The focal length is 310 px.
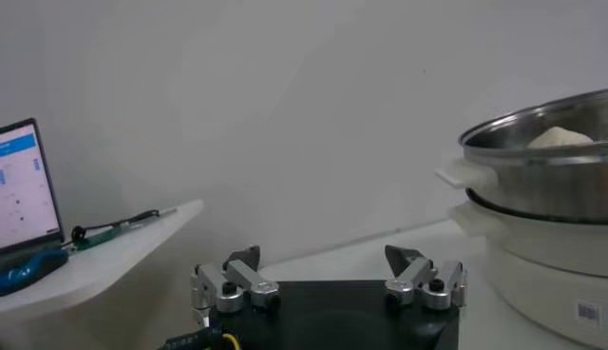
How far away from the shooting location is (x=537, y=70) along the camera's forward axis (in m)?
0.618

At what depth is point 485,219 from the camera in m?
0.363

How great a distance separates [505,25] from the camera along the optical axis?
608 millimetres

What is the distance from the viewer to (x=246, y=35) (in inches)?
25.43

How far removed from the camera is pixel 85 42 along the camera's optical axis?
668mm

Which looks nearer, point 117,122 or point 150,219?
point 150,219

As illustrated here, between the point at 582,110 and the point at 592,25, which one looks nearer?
the point at 582,110

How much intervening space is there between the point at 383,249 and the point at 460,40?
0.450 metres

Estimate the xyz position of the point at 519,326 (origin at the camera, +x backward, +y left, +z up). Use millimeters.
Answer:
(-363, -252, -171)

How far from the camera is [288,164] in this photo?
70.0 cm

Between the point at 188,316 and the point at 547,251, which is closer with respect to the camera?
the point at 547,251

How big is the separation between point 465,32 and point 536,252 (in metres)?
0.476

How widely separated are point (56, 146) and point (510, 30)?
101.3cm

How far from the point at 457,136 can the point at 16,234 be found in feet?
3.084

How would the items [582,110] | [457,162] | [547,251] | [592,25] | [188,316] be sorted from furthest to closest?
[188,316] → [592,25] → [582,110] → [457,162] → [547,251]

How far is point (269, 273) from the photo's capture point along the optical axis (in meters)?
0.714

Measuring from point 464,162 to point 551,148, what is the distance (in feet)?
0.383

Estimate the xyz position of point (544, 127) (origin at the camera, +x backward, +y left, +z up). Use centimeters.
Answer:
(-46.9, -36.4, 7.9)

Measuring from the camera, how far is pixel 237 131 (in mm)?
690

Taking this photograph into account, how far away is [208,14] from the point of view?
641mm

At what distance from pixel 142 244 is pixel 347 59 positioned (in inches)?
19.98

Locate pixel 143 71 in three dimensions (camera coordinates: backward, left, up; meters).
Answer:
(-0.675, 0.347, 0.234)

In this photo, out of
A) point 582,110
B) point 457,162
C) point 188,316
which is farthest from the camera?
point 188,316
